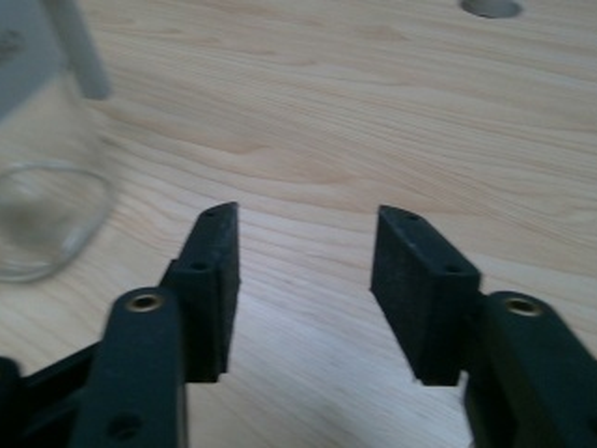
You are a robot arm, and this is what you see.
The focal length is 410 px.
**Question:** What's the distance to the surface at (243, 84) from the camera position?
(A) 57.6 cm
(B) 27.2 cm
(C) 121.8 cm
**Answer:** B

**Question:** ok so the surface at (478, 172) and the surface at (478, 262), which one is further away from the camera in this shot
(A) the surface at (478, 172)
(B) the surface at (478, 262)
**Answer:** A

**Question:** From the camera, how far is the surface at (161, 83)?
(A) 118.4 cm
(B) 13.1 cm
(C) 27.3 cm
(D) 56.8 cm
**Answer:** C

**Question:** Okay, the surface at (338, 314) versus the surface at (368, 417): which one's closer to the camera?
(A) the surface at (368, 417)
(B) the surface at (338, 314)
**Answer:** A

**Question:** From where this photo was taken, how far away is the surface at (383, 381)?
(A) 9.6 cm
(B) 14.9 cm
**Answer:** B

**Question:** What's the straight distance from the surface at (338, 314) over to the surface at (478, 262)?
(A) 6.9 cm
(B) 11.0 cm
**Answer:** A

